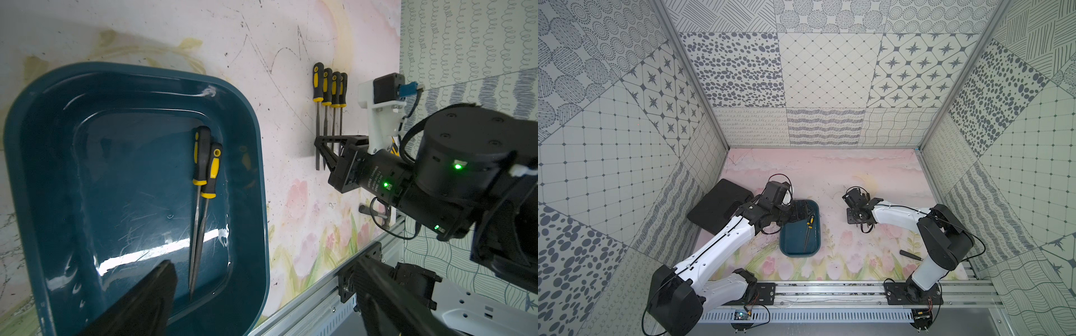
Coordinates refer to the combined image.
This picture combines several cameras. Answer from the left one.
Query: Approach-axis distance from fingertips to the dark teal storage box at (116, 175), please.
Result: About 0.090 m along the axis.
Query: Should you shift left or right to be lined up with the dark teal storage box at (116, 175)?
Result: My answer: left.
